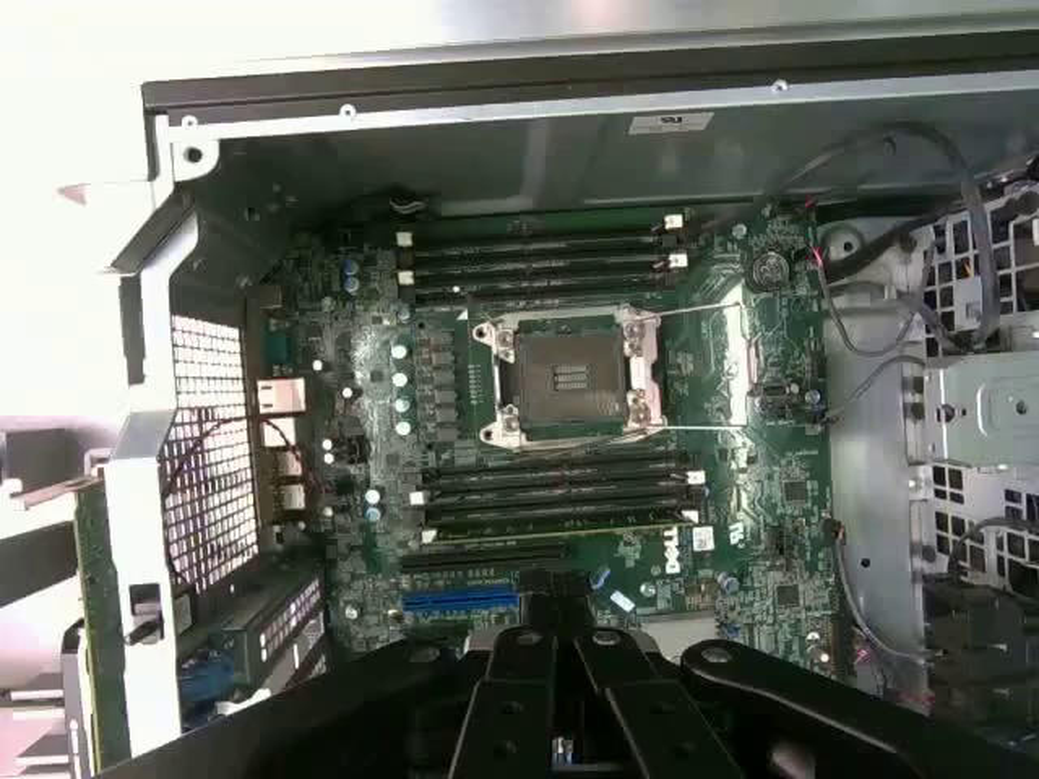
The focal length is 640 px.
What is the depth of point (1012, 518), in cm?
31.1
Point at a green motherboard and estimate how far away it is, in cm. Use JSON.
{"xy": [586, 390], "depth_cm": 35.3}
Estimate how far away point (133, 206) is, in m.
0.203
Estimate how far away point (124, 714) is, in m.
0.253
